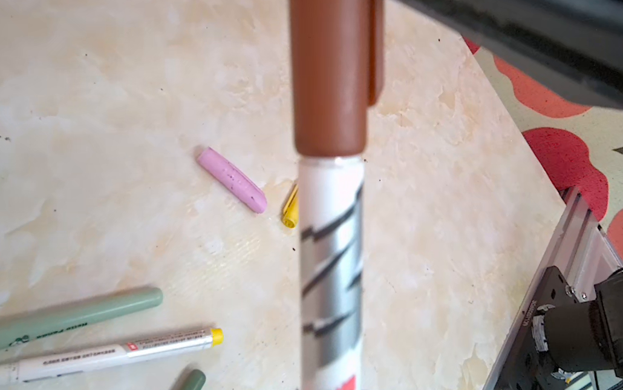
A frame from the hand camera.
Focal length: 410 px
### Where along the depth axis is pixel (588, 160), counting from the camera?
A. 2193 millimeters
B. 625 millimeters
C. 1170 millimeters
B

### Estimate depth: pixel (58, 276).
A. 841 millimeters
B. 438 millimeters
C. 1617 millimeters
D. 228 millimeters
D

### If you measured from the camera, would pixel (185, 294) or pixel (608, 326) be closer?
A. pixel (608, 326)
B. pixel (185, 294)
B

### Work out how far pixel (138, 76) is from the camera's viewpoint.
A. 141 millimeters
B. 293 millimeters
B

